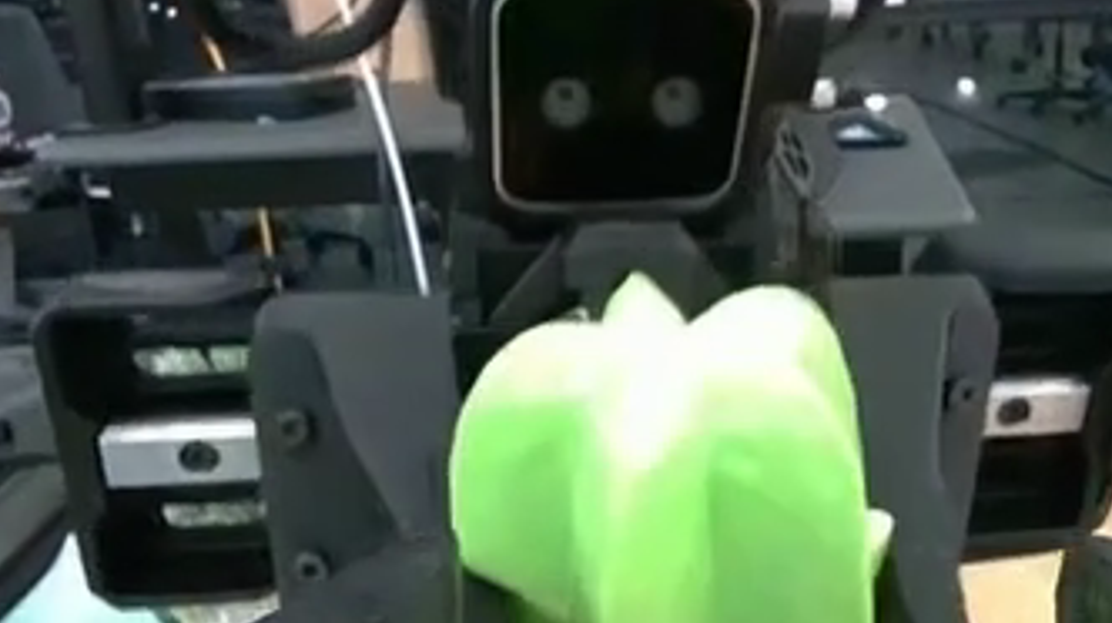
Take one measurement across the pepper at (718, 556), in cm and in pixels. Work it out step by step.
Physical size ≈ 4.1 cm
Opposite edges: (518, 609), (877, 515)
Size in the image = sqrt((877 - 518)^2 + (609 - 515)^2) = 371 px
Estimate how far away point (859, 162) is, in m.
1.02
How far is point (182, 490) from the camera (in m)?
0.18
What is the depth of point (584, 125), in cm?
18.4
